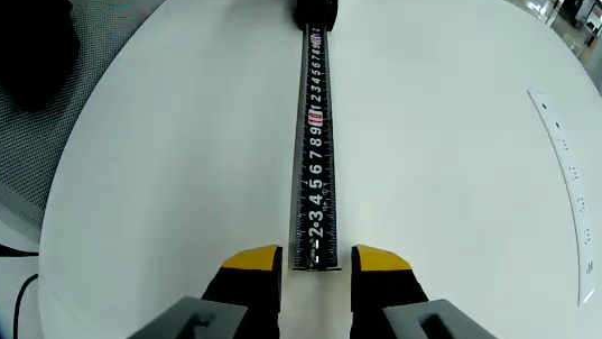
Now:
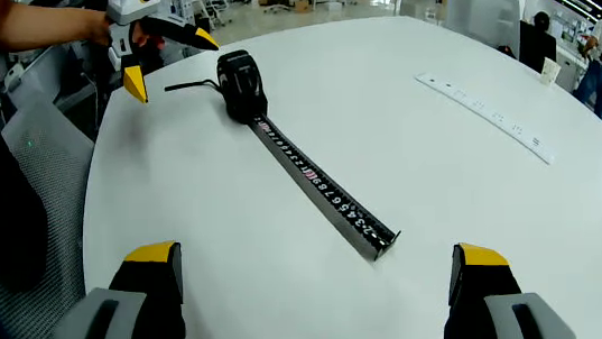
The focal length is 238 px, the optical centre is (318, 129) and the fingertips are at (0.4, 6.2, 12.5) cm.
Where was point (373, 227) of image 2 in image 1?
[324, 233]
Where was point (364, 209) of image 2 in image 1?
[334, 203]
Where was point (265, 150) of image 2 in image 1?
[298, 65]
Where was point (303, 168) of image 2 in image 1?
[313, 107]
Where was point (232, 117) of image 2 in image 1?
[294, 17]
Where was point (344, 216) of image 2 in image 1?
[304, 195]
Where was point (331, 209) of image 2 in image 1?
[298, 177]
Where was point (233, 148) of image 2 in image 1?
[274, 50]
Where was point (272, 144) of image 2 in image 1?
[307, 62]
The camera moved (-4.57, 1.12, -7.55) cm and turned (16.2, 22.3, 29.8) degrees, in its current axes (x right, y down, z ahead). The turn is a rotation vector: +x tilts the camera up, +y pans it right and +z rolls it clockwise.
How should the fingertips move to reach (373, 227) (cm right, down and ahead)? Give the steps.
In image 1: (324, 233)
Lens distortion: small
With the camera's turn undone = (324, 233) rotated by (-16.2, -22.3, -29.8) degrees = (308, 333)
Shift in y = 333 − 227 = 106 px
Pixels from centre = 333 − 129 = 204 px
Depth = (focal length × move down − pixels from centre × move ahead) / shift = (238 × 1.12 − 204 × (-7.55)) / 106 = (266.56 − (-1540.2)) / 106 = 1806.76 / 106 = 17.0 cm
Right of the camera ≈ 4.3 cm
Down from the camera ≈ 7.6 cm
From the fingertips = (right, down, depth) − fingertips = (4.3, 7.6, 17.0) − (0.4, 6.2, 12.5) = (3.9, 1.4, 4.5) cm
Between the fingers? no
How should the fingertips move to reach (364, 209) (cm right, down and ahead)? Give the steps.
In image 1: (334, 203)
Lens distortion: small
With the camera's turn undone = (334, 203) rotated by (-16.2, -22.3, -29.8) degrees = (299, 290)
Shift in y = 290 − 209 = 81 px
Pixels from centre = 290 − 129 = 161 px
Depth = (focal length × move down − pixels from centre × move ahead) / shift = (238 × 1.12 − 161 × (-7.55)) / 81 = (266.56 − (-1215.55)) / 81 = 1482.11 / 81 = 18.3 cm
Right of the camera ≈ 3.8 cm
Down from the camera ≈ 6.5 cm
From the fingertips = (right, down, depth) − fingertips = (3.8, 6.5, 18.3) − (0.4, 6.2, 12.5) = (3.4, 0.3, 5.8) cm
Between the fingers? no
